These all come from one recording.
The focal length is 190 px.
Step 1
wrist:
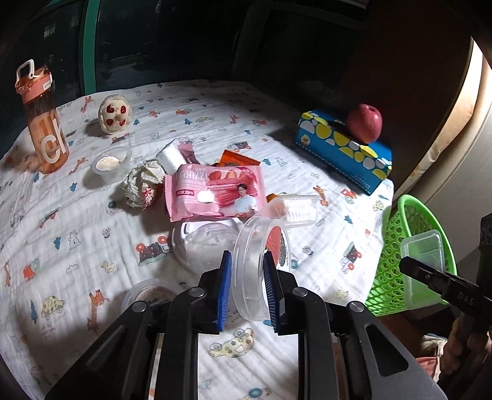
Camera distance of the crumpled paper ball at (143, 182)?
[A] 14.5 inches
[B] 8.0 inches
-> [B] 8.0 inches
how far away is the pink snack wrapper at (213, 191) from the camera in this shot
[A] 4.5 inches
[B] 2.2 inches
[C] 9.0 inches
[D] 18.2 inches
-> [C] 9.0 inches
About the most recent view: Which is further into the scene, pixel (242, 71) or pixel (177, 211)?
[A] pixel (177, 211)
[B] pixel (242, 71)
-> [B] pixel (242, 71)
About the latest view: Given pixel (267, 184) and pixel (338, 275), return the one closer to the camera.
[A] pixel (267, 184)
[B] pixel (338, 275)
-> [B] pixel (338, 275)
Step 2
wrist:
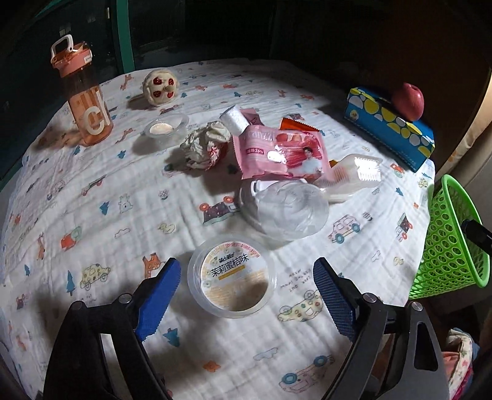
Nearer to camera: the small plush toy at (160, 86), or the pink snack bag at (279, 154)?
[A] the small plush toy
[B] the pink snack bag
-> [B] the pink snack bag
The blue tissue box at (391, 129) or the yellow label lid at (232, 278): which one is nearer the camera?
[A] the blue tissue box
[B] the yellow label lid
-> [B] the yellow label lid
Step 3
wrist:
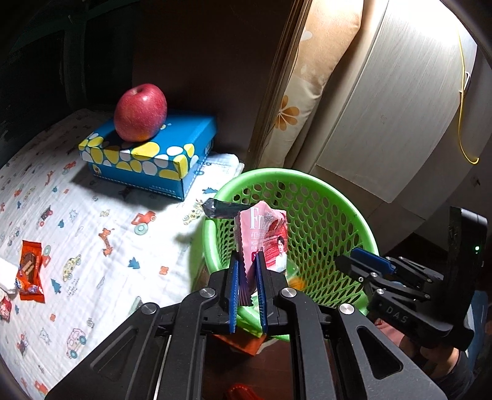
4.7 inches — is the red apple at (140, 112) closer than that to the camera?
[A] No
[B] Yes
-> [A] No
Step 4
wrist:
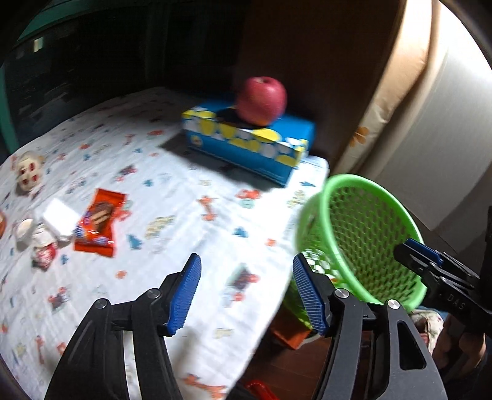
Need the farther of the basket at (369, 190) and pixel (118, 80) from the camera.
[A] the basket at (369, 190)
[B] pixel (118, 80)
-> [B] pixel (118, 80)
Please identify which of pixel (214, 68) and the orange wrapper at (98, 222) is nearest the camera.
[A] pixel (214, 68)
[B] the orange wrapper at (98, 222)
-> [B] the orange wrapper at (98, 222)
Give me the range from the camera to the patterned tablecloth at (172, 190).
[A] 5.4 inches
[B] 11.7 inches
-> [B] 11.7 inches
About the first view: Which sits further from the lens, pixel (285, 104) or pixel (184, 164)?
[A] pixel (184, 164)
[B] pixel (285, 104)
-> [B] pixel (285, 104)
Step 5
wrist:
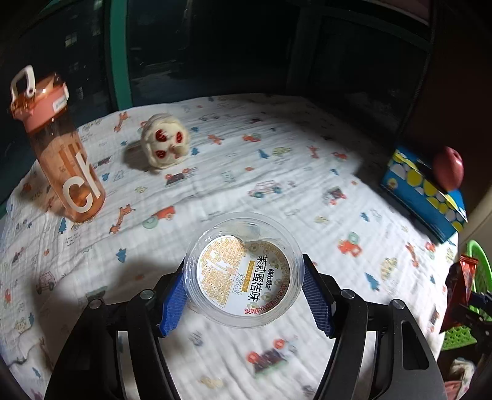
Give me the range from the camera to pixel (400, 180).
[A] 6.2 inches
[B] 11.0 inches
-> [B] 11.0 inches
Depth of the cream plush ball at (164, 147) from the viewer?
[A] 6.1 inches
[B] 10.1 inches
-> [B] 10.1 inches
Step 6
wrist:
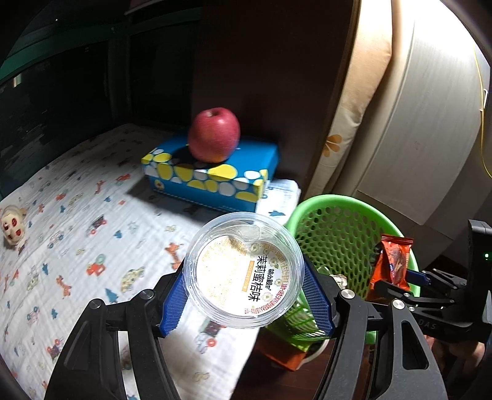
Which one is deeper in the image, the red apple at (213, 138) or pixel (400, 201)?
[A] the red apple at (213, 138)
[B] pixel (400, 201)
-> [B] pixel (400, 201)
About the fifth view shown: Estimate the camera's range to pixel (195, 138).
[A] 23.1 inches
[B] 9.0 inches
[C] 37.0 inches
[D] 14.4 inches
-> [D] 14.4 inches
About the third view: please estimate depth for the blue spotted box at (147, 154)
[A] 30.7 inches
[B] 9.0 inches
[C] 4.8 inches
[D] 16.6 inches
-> [B] 9.0 inches
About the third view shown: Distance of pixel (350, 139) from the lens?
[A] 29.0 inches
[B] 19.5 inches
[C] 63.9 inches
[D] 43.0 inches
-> [B] 19.5 inches
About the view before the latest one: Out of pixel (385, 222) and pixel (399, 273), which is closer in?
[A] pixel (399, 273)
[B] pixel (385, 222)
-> [A] pixel (399, 273)
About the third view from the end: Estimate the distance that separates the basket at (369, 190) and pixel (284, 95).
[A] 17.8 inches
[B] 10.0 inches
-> [B] 10.0 inches
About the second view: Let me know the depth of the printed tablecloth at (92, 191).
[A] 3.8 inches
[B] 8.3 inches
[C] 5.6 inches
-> [B] 8.3 inches
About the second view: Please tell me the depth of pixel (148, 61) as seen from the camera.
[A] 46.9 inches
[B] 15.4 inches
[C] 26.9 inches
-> [B] 15.4 inches
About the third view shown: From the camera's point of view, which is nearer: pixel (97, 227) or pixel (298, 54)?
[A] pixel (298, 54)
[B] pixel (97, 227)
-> [B] pixel (97, 227)
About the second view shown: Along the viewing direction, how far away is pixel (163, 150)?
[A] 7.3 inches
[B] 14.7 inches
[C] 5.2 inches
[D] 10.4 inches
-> [D] 10.4 inches
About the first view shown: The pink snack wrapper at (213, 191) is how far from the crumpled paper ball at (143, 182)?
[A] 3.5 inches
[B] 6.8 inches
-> [A] 3.5 inches
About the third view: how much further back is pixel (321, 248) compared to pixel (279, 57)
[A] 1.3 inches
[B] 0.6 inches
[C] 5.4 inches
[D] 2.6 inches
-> [C] 5.4 inches
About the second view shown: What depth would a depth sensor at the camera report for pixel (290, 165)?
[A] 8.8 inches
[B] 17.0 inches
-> [A] 8.8 inches
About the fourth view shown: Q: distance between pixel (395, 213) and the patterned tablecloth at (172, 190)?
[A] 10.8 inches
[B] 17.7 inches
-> [B] 17.7 inches
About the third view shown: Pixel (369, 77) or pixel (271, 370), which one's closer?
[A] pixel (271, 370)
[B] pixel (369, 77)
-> [B] pixel (369, 77)
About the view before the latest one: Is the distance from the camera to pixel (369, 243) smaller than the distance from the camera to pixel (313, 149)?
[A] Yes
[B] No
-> [A] Yes
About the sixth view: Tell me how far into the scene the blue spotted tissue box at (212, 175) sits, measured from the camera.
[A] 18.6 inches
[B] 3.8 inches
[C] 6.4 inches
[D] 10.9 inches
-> [D] 10.9 inches
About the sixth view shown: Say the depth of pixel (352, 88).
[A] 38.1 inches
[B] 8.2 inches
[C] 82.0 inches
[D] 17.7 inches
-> [D] 17.7 inches
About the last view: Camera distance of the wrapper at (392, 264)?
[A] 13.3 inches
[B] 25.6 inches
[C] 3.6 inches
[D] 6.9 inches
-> [D] 6.9 inches
